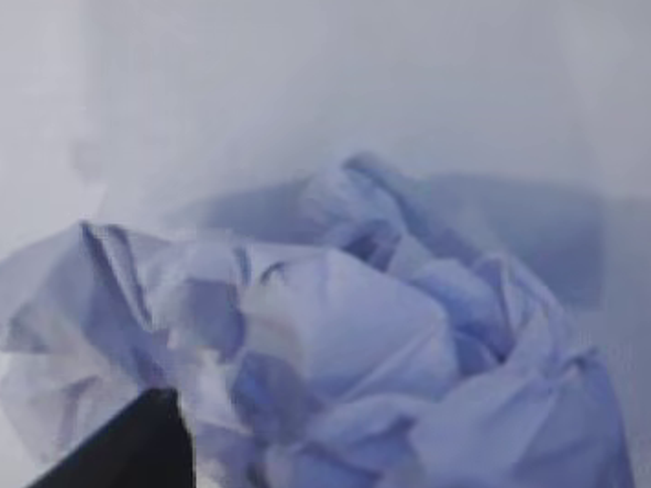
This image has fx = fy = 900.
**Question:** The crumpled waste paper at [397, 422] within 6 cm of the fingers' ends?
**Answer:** yes

